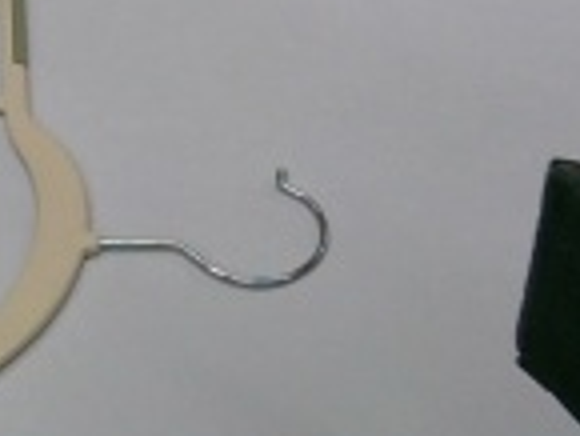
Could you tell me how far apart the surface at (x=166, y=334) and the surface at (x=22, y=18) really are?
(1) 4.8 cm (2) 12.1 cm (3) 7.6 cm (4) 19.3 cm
(4) 19.3 cm
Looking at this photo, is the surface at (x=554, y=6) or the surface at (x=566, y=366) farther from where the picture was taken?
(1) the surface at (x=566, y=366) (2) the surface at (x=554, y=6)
(2) the surface at (x=554, y=6)
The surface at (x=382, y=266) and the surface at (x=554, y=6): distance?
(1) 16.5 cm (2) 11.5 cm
(1) 16.5 cm
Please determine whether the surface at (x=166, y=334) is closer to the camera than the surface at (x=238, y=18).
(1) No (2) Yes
(2) Yes
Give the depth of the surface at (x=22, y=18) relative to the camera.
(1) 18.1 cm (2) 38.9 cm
(2) 38.9 cm
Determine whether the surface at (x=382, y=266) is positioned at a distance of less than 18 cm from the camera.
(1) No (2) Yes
(1) No
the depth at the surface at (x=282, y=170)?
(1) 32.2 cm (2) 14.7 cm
(1) 32.2 cm
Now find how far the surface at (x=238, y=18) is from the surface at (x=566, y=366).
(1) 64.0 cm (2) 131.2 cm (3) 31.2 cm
(3) 31.2 cm
